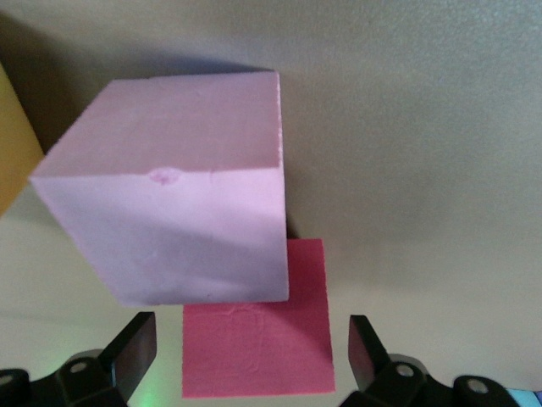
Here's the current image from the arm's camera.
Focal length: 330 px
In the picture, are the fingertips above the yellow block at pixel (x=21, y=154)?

No.

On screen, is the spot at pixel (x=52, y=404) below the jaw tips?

Yes.

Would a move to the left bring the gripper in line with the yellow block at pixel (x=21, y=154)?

yes

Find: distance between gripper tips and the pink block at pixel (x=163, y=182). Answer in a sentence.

The gap from the gripper tips to the pink block at pixel (x=163, y=182) is around 110 millimeters.

